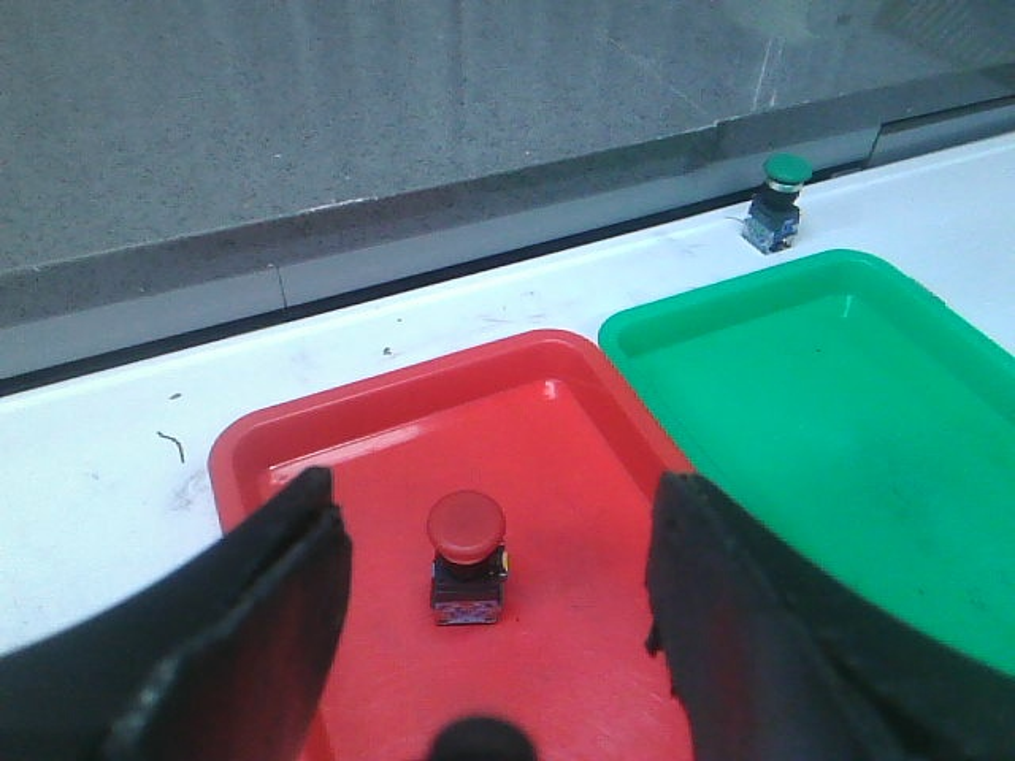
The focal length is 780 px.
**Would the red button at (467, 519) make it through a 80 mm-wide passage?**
Yes

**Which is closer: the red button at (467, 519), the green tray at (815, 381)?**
The red button

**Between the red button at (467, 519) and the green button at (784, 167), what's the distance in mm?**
435 mm

